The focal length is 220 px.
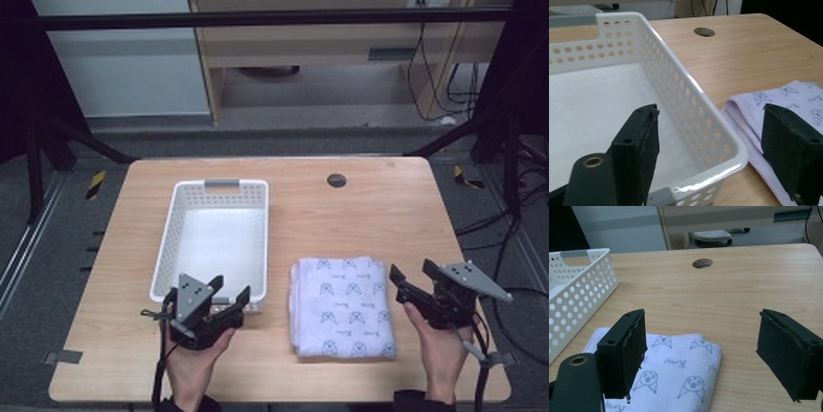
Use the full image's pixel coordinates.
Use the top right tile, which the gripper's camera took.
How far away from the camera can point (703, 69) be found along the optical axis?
391 mm

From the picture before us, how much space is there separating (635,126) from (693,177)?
78 millimetres

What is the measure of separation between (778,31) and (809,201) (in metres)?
0.569

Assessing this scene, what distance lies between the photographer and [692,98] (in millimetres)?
220

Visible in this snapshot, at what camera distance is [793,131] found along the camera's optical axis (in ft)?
0.256

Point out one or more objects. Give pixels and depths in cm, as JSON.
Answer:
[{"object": "basket", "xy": [574, 87], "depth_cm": 31.8}]

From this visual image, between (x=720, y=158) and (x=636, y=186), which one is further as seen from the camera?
(x=720, y=158)

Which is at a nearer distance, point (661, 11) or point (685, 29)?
point (685, 29)

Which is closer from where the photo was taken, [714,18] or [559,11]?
[714,18]

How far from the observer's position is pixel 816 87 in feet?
1.109

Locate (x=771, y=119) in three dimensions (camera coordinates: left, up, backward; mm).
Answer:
(-36, -7, -94)

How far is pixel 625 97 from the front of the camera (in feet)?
1.026

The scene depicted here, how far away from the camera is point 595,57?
0.348 metres

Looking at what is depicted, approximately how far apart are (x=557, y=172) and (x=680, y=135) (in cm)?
13.4

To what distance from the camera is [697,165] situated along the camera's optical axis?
0.235 metres

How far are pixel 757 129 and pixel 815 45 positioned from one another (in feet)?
1.261

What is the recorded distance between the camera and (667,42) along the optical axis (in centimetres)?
45.6

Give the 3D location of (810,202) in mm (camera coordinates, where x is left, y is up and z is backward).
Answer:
(-43, -34, -75)
